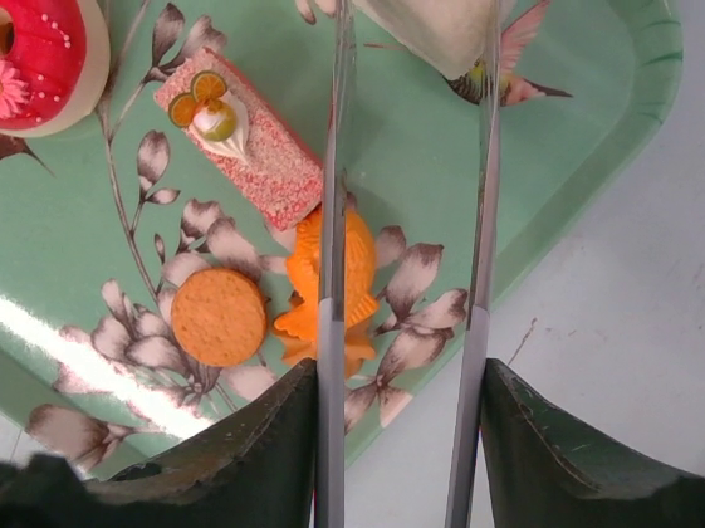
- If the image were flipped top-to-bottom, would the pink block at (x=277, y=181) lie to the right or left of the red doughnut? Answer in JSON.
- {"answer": "right"}
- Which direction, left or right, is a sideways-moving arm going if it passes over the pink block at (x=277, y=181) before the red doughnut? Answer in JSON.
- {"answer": "left"}
